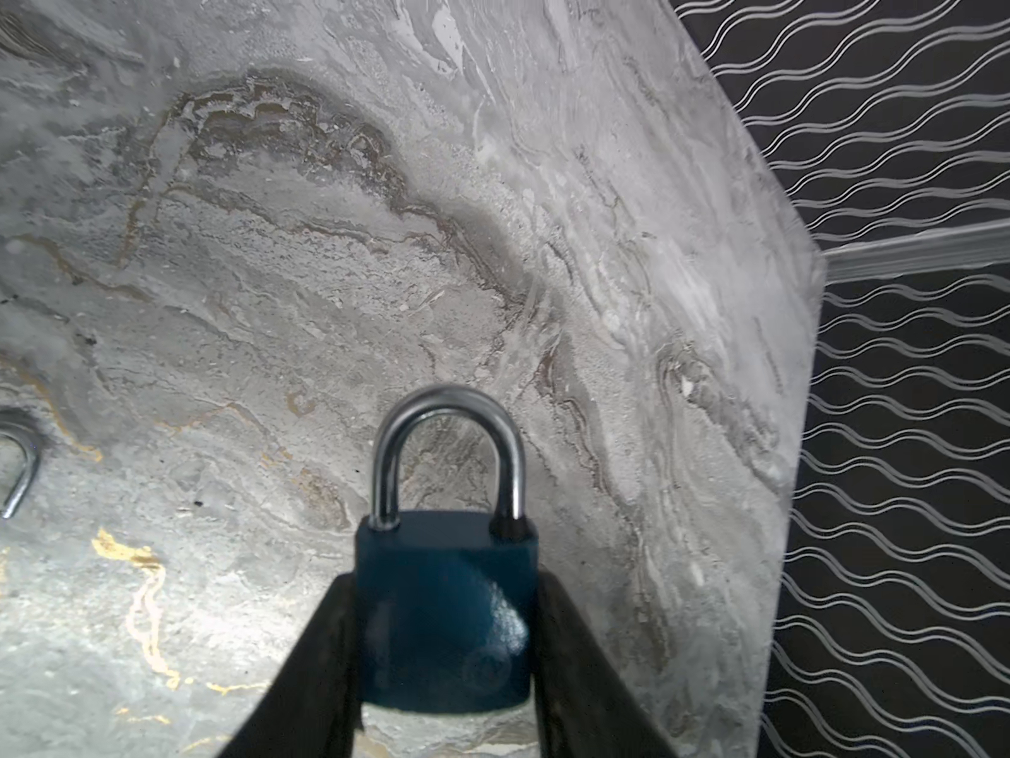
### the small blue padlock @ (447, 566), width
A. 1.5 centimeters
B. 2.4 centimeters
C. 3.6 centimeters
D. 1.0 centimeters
C

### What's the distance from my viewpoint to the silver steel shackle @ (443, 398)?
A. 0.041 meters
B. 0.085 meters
B

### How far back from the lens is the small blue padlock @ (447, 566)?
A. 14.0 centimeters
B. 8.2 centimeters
B

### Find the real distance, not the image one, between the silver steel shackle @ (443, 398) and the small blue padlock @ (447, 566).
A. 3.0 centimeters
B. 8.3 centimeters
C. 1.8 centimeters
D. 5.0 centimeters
A

